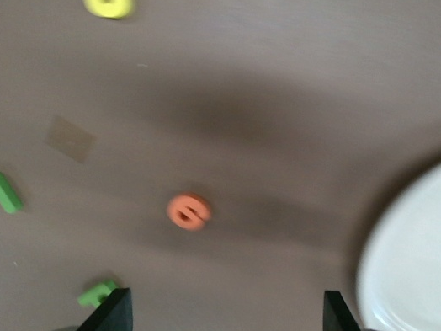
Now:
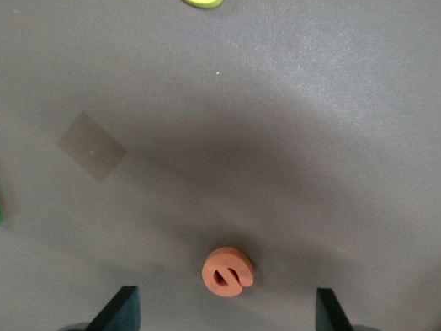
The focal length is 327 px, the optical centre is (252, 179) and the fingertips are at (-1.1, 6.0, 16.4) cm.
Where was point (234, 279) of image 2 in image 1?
[195, 216]
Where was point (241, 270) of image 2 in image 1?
[199, 208]
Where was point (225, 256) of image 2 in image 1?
[185, 200]
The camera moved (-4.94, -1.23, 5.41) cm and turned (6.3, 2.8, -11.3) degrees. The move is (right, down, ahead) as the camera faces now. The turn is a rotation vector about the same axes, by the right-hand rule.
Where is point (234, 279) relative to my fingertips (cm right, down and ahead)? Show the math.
Match in image 1: (195, 216)
Lens distortion: small
With the camera's turn undone = (195, 216) rotated by (-6.3, -2.8, 11.3) degrees = (167, 239)
Shift in x = 167 − 234 = -67 px
Pixels from centre = 167 − 252 = -85 px
Depth = (focal length × move right − pixels from centre × move ahead) ÷ shift = (327 × (-4.94) − (-85) × 5.41) ÷ (-67) = (-1615.38 − (-459.85)) ÷ (-67) = -1155.53 ÷ (-67) = 17.2 cm
Right of the camera = (x − centre x) × depth ÷ focal length = (234 − 252) × 17.2 ÷ 327 = -0.9 cm
Down from the camera = (y − centre y) × depth ÷ focal length = (279 − 179) × 17.2 ÷ 327 = 5.3 cm
From the fingertips = (right, down, depth) − fingertips = (-0.9, 5.3, 17.2) − (-1.1, 6.0, 16.4) = (0.2, -0.7, 0.8) cm
Is that point where the fingertips would close? maybe
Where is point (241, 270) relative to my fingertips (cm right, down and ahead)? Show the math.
Match in image 1: (199, 208)
Lens distortion: small
With the camera's turn undone = (199, 208) rotated by (-6.3, -2.8, 11.3) degrees = (173, 232)
Shift in x = 173 − 241 = -68 px
Pixels from centre = 173 − 252 = -79 px
Depth = (focal length × move right − pixels from centre × move ahead) ÷ shift = (327 × (-4.94) − (-79) × 5.41) ÷ (-68) = (-1615.38 − (-427.39)) ÷ (-68) = -1187.99 ÷ (-68) = 17.5 cm
Right of the camera = (x − centre x) × depth ÷ focal length = (241 − 252) × 17.5 ÷ 327 = -0.6 cm
Down from the camera = (y − centre y) × depth ÷ focal length = (270 − 179) × 17.5 ÷ 327 = 4.9 cm
From the fingertips = (right, down, depth) − fingertips = (-0.6, 4.9, 17.5) − (-1.1, 6.0, 16.4) = (0.5, -1.1, 1.1) cm
Is that point where the fingertips would close? maybe
